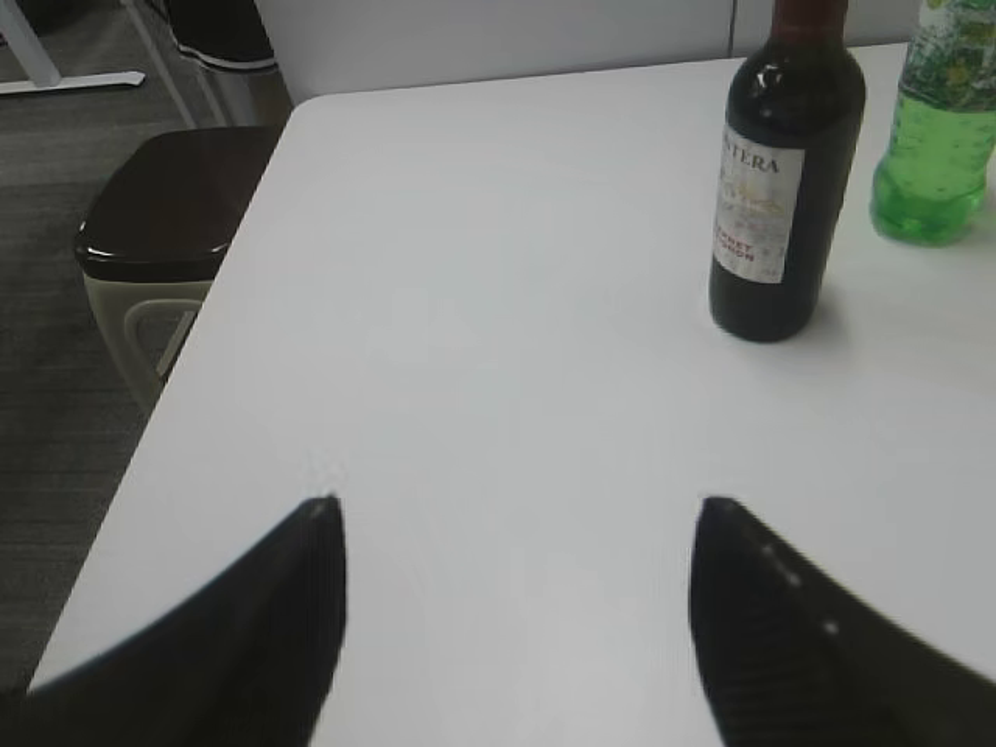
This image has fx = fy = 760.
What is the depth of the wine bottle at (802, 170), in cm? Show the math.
Real span ≈ 6.0 cm
Edge pixels: (722, 161), (847, 176)
Span in pixels = sqrt((847 - 722)^2 + (176 - 161)^2) = 126 px
Distance from the camera = focal length * real span / span in pixels = 760 * 6.0 / 126 = 36.2 cm
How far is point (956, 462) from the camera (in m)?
0.39
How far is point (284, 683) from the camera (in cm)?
9.2
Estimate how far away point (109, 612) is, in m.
0.39
